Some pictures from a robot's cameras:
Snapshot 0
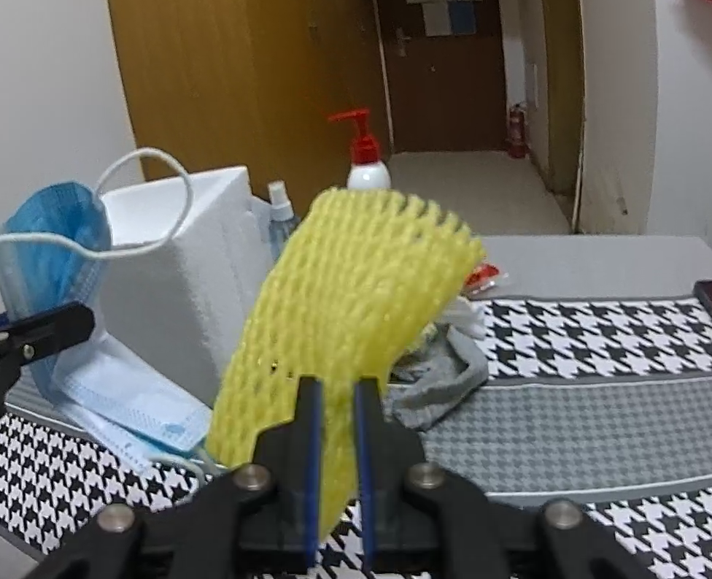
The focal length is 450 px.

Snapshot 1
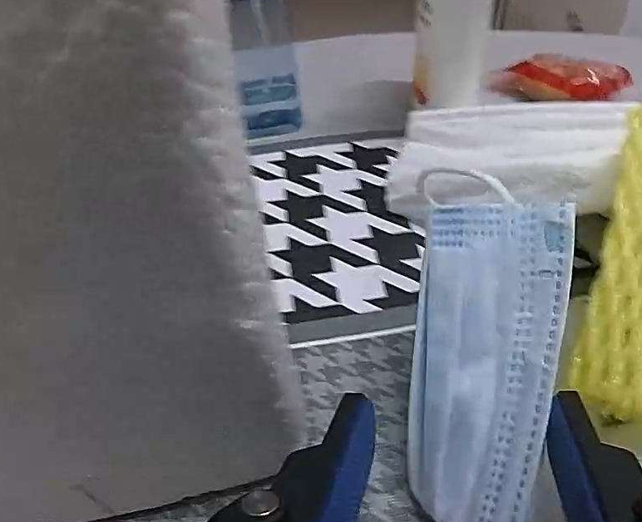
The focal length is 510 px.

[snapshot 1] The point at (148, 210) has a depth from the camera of 0.08 meters.
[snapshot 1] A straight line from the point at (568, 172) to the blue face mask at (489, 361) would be 0.09 meters long.
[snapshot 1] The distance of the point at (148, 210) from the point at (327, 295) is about 0.13 meters.
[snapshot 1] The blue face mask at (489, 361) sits 0.13 meters from the camera.
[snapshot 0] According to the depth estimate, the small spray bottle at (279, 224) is 0.48 meters from the camera.
